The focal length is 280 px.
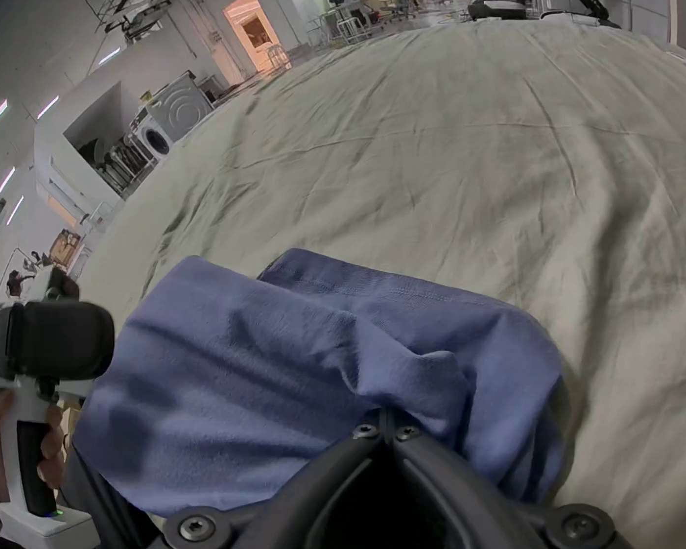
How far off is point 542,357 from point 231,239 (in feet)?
0.814

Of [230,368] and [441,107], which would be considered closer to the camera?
[230,368]

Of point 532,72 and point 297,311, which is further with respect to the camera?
point 532,72

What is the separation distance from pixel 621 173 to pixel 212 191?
16.83 inches

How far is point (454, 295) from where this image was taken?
12.4cm

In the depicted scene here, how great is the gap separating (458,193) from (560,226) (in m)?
0.067

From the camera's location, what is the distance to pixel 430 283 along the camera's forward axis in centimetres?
13.4

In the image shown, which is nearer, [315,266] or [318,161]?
[315,266]

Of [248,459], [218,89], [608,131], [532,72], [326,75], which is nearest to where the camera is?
[248,459]

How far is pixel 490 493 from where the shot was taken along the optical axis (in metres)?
0.048

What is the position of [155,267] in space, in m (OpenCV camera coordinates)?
(-0.235, -0.012, 0.302)

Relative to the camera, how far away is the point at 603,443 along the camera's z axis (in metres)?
0.062

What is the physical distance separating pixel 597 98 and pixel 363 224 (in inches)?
11.19

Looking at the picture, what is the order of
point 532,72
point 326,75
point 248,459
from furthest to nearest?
point 326,75 > point 532,72 > point 248,459

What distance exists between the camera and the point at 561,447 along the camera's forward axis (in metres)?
0.070

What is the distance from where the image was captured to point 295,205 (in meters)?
0.228

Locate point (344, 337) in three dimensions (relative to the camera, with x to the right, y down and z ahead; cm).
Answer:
(0.0, 2.7, 11.5)

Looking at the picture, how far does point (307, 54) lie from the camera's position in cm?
477.1

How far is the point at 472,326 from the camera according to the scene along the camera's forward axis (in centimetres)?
10.3

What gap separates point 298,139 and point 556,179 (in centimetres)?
27.7

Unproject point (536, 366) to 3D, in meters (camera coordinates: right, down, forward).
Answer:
(0.071, 0.034, 0.081)

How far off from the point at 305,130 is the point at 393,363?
0.319 metres

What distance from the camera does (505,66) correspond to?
0.258 metres
